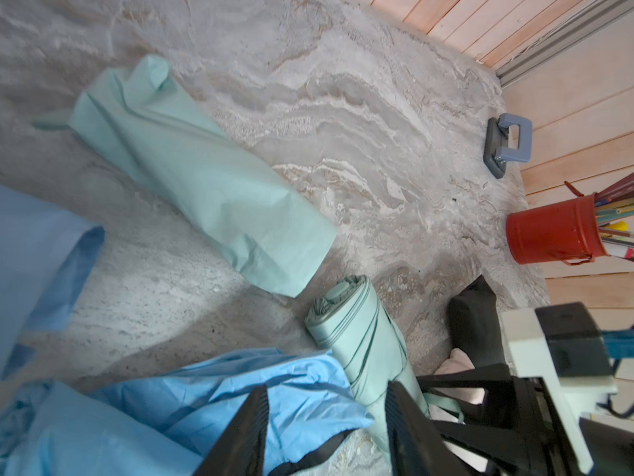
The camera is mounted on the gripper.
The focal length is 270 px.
* **the surface at 127,41 z-depth:** 19 centimetres
* **closer: the surface at 503,71 or the surface at 534,235:** the surface at 534,235
* **camera-to-surface at 595,275 distance:** 53 centimetres
* **the surface at 323,238 depth estimate:** 19 centimetres
* **farther object (the surface at 48,445 | the surface at 447,357):** the surface at 447,357
* **estimated 3D distance, the surface at 48,445 to the surface at 323,238:** 16 centimetres
* **Distance (the surface at 127,41, the surface at 503,71):** 72 centimetres
